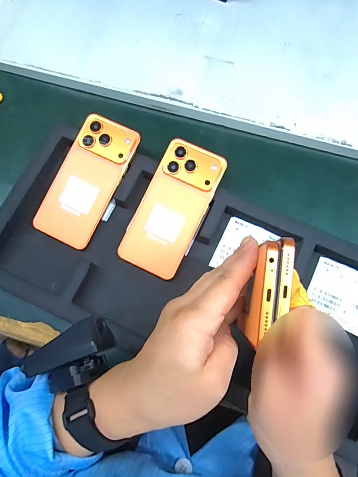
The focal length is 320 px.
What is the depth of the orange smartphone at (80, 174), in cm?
39.9
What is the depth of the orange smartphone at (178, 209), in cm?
39.0
